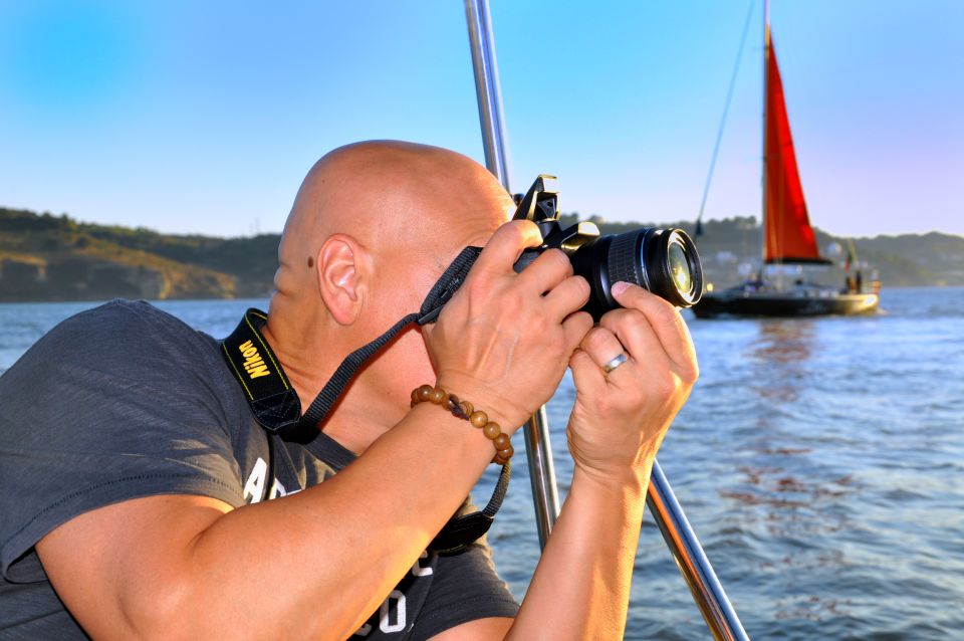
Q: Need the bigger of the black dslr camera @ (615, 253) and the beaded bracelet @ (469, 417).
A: the black dslr camera
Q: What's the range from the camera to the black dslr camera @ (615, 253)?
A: ~112.1 centimetres
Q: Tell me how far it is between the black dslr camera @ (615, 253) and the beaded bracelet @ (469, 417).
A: ~19.7 centimetres
